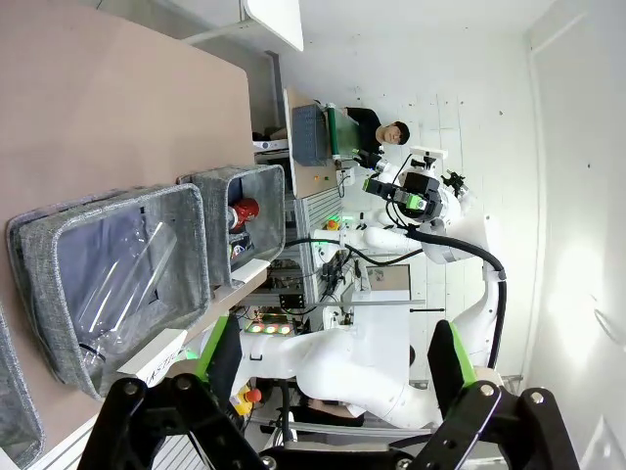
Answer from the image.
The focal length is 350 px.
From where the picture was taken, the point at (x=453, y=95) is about 281 cm away.
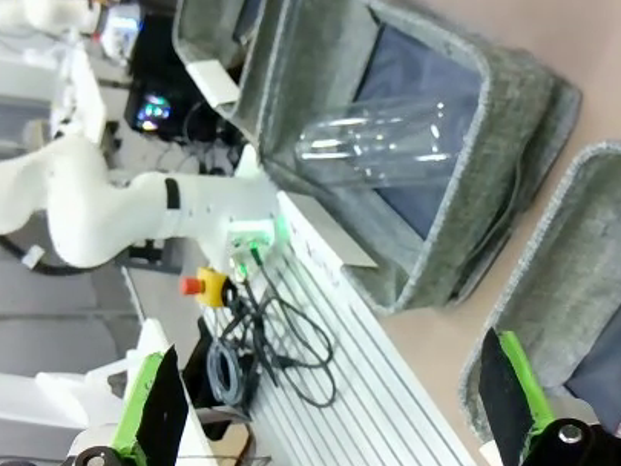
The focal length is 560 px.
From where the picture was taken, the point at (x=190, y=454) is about 103 cm away.
